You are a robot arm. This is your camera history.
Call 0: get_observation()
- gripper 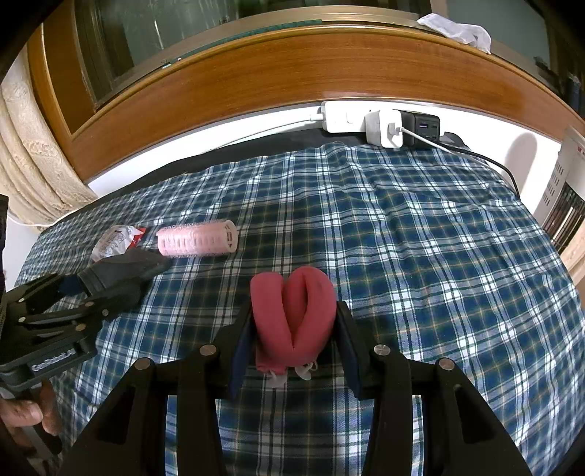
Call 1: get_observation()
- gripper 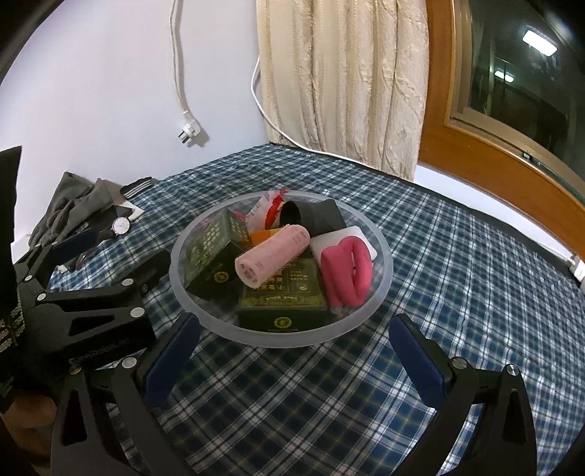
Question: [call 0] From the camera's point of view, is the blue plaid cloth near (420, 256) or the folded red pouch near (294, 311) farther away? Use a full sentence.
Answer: Of the folded red pouch near (294, 311) and the blue plaid cloth near (420, 256), the one farther from the camera is the blue plaid cloth.

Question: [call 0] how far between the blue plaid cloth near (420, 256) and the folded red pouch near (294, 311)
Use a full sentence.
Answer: A string stretched from the blue plaid cloth near (420, 256) to the folded red pouch near (294, 311) would measure 9.9 cm.

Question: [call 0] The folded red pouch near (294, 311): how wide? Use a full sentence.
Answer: Measured across, the folded red pouch near (294, 311) comes to 3.7 cm.

